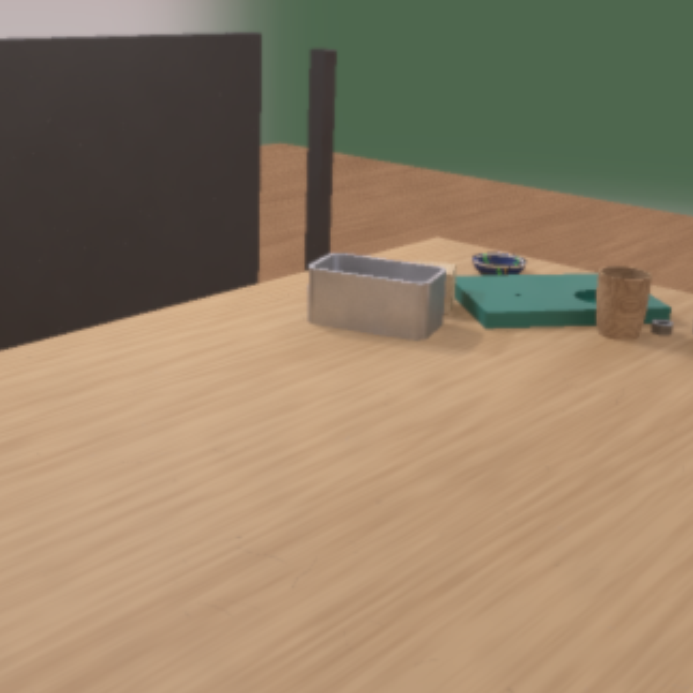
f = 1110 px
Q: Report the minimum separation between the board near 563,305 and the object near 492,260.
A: approx. 3.5 centimeters
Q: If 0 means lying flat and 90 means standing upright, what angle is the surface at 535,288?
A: approx. 0 deg
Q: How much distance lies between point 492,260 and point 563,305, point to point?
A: approx. 20.4 centimeters
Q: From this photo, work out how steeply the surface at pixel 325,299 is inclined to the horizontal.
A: approx. 90 deg
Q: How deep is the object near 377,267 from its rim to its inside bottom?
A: approx. 5.0 centimeters
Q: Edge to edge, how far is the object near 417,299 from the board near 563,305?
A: approx. 3.7 centimeters
